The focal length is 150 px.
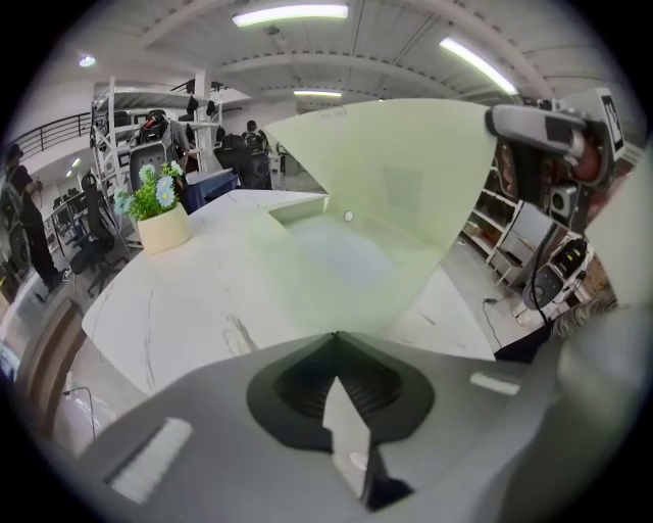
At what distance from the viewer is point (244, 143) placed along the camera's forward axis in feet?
4.686

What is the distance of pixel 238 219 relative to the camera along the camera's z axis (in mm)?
377

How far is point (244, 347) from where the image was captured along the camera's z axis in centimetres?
14.2

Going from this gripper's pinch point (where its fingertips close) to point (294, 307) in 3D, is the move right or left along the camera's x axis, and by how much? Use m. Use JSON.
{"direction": "left", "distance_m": 0.055}

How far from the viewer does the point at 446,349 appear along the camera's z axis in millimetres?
156

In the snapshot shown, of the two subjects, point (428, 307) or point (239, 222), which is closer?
point (428, 307)

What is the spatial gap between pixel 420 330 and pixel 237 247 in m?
0.346

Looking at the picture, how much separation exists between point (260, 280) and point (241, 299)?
0.043 metres

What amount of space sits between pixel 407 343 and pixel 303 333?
12.8 cm

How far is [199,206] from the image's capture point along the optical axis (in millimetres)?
1237

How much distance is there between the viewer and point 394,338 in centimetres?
17.0

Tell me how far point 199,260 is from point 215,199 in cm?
40.0

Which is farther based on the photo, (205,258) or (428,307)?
(205,258)

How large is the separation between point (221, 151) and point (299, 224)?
202.0cm

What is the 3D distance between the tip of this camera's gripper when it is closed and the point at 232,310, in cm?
15.2

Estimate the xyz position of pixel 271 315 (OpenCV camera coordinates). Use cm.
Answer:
(-7.3, 7.1, 18.0)

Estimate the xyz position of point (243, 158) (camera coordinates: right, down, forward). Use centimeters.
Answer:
(-106.8, -123.0, 153.8)

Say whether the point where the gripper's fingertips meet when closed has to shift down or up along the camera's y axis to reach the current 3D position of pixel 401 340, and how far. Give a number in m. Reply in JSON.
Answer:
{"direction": "down", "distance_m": 0.048}

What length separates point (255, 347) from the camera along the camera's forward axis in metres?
0.144

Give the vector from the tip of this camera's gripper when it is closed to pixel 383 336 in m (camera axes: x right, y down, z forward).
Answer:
(0.056, 0.042, 0.061)

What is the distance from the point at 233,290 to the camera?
0.655ft

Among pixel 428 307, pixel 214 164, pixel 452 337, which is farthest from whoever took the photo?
pixel 214 164

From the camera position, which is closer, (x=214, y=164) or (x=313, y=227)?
(x=313, y=227)

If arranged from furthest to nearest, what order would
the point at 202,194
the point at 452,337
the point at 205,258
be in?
the point at 202,194 > the point at 205,258 > the point at 452,337

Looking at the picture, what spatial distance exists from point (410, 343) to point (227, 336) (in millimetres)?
221

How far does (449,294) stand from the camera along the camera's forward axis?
23.5 centimetres

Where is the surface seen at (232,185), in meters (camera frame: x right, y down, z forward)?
(-1.290, -0.967, 1.701)
